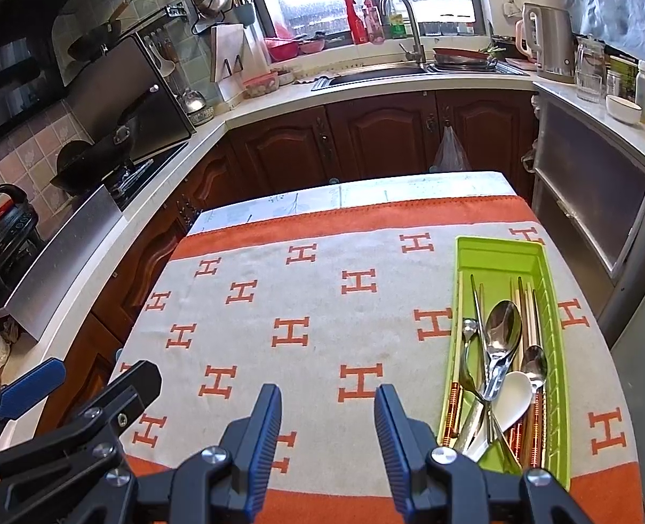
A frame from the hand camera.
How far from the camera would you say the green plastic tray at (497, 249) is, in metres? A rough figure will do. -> approx. 0.38m
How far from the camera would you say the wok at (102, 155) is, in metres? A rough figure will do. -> approx. 0.71m
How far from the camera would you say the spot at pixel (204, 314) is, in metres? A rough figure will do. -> approx. 0.46m
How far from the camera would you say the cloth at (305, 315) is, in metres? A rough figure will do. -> approx. 0.41m
